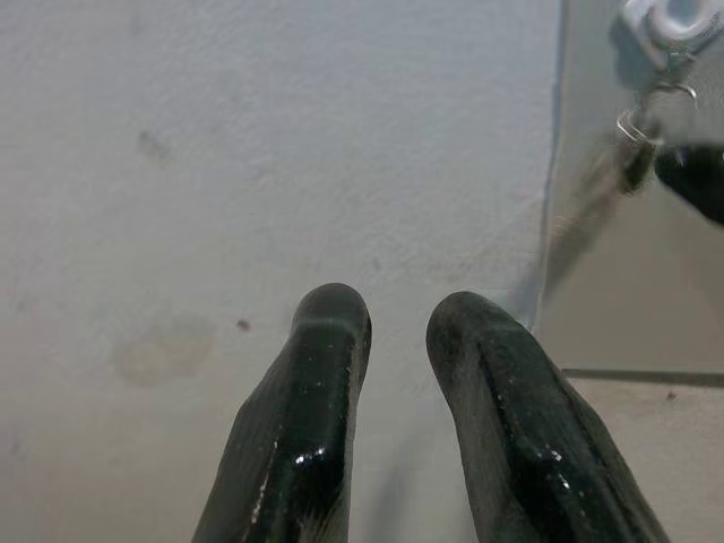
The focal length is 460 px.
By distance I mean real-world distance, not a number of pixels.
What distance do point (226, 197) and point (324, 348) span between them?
0.745ft

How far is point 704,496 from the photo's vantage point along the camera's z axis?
308 millimetres

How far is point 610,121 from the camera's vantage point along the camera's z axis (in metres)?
0.241

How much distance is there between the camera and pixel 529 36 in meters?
0.237

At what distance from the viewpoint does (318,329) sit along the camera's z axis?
0.075 metres

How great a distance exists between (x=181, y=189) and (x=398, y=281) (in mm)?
143

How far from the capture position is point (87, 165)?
27.7 cm

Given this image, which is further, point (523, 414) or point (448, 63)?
point (448, 63)

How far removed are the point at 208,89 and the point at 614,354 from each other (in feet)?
0.941

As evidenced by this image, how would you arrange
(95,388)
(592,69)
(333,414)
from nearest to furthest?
1. (333,414)
2. (592,69)
3. (95,388)

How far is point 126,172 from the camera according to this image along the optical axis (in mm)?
276

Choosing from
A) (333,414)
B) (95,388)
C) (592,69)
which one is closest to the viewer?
(333,414)

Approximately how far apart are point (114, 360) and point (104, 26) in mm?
212

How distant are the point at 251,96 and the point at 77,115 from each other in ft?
0.347

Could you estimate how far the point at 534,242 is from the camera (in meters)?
0.268

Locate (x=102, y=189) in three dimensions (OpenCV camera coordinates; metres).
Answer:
(-0.163, -0.050, 0.281)

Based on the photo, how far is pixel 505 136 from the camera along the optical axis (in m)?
0.253

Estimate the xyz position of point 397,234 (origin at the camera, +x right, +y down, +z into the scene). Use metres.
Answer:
(0.018, -0.021, 0.275)

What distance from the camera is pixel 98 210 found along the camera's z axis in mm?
286

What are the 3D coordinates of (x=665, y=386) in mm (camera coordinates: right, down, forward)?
(187, 73, 287)

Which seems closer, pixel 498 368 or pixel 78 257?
pixel 498 368

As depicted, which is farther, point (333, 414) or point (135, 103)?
point (135, 103)

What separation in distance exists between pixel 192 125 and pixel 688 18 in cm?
25.9
